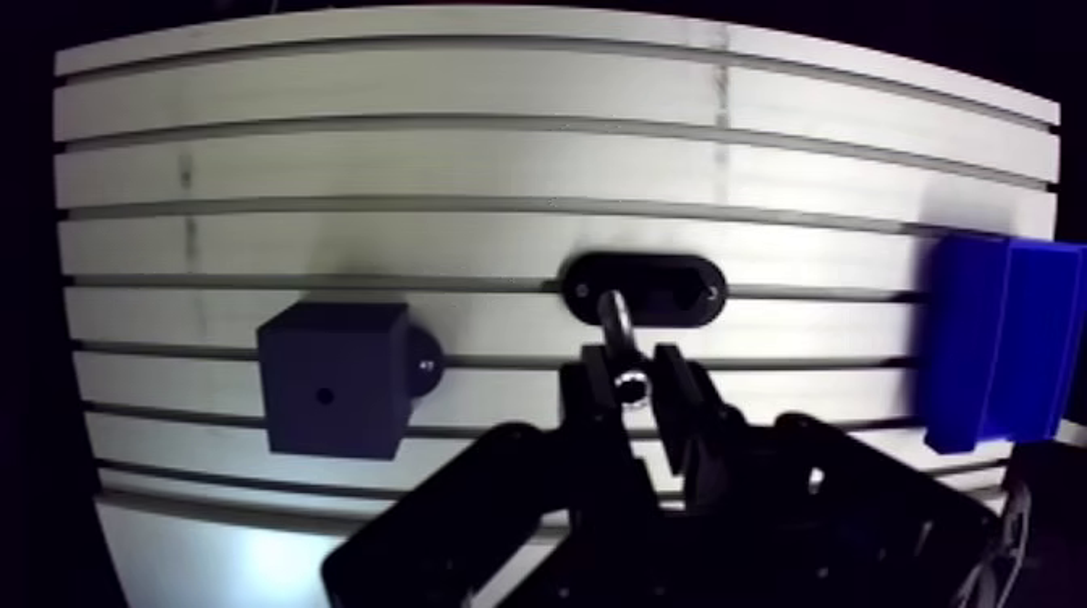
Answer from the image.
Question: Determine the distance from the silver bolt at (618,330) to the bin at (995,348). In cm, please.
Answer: 32 cm.

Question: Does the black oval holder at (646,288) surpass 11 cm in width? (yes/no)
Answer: No.

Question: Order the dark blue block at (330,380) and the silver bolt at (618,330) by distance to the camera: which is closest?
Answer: The silver bolt.

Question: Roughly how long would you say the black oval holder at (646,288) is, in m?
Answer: 0.11 m.

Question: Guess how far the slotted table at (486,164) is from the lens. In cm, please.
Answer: 37 cm.

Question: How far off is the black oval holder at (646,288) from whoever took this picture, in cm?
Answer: 37 cm.

